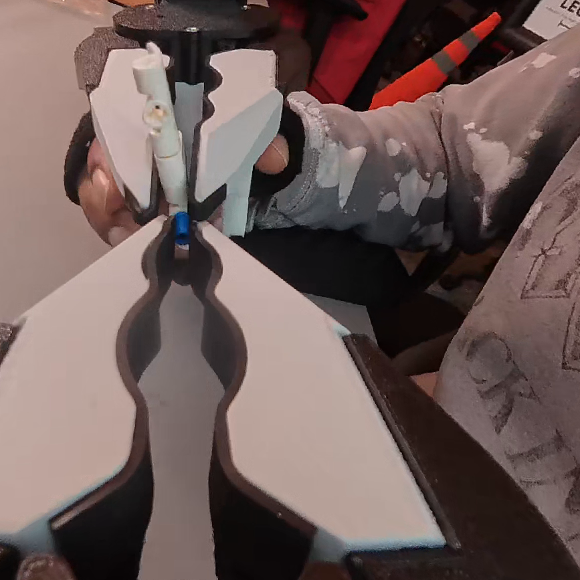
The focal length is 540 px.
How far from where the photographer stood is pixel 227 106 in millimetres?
167

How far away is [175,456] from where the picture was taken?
0.796 feet

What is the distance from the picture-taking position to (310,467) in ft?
0.244

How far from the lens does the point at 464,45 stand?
2475 mm

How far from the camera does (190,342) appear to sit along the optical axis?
29.7cm

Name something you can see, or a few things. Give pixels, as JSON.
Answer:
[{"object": "small blue pin", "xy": [180, 226]}]

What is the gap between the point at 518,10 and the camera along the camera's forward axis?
0.696 metres

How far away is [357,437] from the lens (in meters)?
0.080

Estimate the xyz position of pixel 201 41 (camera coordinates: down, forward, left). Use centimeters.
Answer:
(-10.1, 21.4, 3.9)

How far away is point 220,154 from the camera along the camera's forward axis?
15.2cm

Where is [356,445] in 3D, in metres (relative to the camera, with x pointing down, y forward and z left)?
(0.021, 0.079, -0.007)
